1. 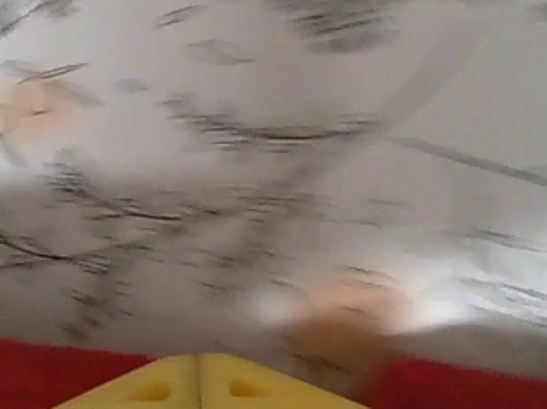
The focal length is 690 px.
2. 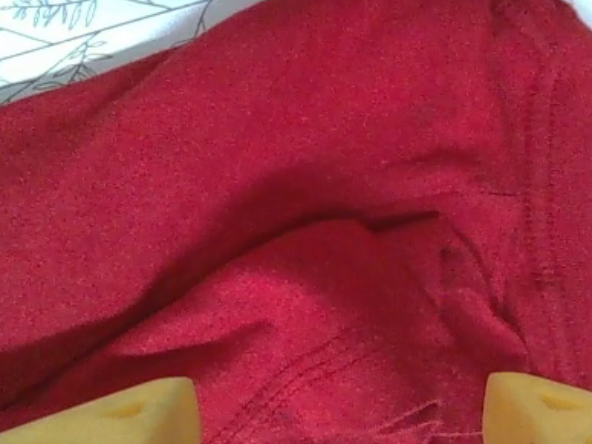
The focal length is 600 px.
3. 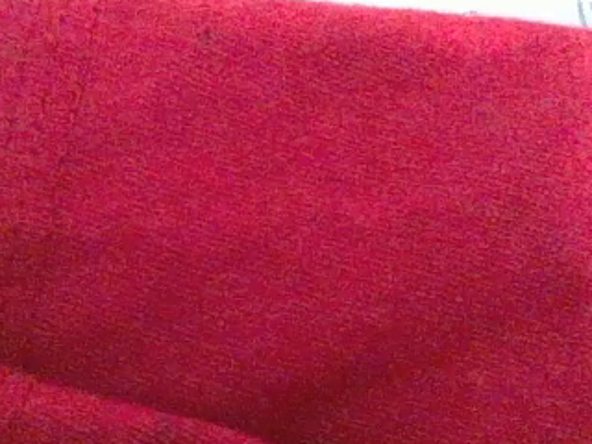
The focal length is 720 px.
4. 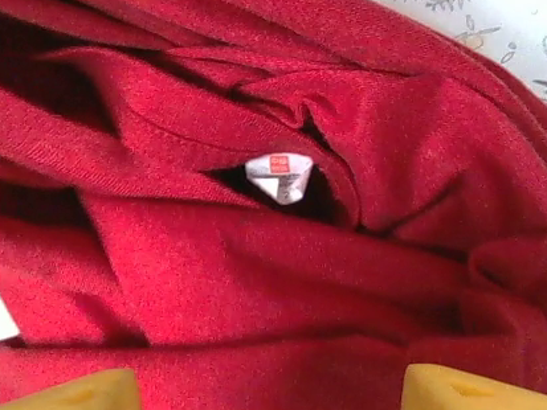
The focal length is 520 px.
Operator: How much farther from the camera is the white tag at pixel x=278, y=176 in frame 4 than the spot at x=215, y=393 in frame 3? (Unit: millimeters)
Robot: 85 mm
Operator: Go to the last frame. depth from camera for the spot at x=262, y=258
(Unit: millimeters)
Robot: 160 mm
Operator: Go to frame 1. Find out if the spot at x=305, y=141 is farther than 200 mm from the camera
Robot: no
